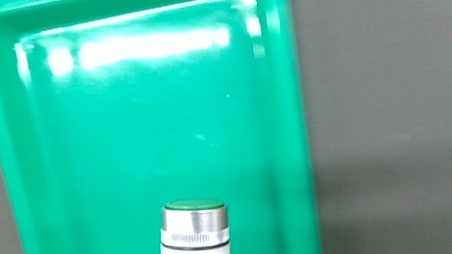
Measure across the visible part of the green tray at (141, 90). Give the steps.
Physical size ≈ 26.8 cm
Opposite edges: (7, 190), (304, 132)
Apparent size = sqrt((304 - 7)^2 + (190 - 132)^2) = 303 px
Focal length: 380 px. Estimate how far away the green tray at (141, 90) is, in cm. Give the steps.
Distance = focal length * physical size / apparent size = 380 * 26.8 / 303 = 33.6 cm
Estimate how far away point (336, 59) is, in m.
0.329
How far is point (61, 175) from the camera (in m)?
0.364
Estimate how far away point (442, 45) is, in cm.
32.2
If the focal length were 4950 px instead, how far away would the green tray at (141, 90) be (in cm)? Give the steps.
Distance = focal length * physical size / apparent size = 4950 * 26.8 / 303 = 437.8 cm
